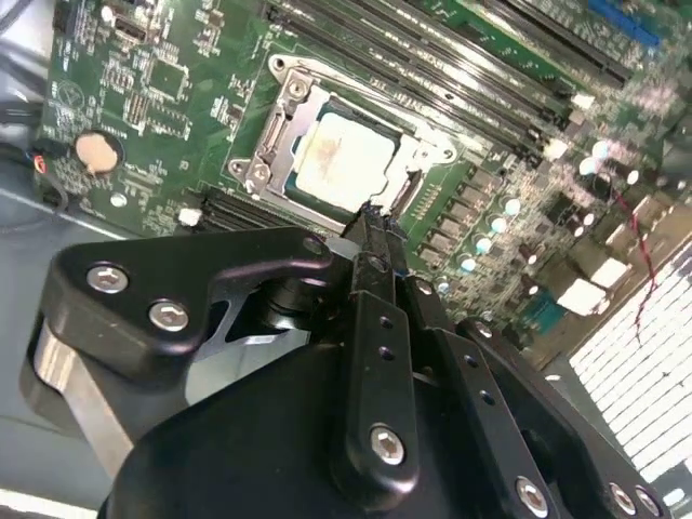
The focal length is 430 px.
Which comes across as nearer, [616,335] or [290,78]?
[290,78]

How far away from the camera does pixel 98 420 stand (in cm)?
6.5

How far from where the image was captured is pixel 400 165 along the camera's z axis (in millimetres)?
215

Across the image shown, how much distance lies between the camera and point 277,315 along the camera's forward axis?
0.352 ft

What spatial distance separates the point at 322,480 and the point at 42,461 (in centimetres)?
11.4

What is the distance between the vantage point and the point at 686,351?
187 millimetres

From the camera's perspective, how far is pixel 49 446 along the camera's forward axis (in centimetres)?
13.2

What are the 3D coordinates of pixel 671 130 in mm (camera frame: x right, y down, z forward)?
(166, -64, 214)

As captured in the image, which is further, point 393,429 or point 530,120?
point 530,120

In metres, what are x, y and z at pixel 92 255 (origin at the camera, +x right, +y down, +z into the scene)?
(-0.043, 0.000, 0.073)

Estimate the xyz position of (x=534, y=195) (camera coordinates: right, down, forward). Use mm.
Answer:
(103, -34, 232)

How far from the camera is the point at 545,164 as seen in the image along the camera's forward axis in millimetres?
204

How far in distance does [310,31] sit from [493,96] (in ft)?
0.298

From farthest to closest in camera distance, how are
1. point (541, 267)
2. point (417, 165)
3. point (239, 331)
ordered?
point (541, 267)
point (417, 165)
point (239, 331)

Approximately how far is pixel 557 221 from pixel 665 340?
0.247 feet

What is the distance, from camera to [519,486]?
65 mm

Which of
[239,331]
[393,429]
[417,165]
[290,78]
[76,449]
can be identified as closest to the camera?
[393,429]

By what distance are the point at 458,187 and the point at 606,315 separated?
10.6 cm

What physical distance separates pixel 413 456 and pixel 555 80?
0.200m

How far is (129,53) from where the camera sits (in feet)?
0.643

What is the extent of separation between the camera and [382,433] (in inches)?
2.51

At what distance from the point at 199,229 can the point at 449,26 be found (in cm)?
16.0

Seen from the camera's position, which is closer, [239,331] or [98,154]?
[239,331]
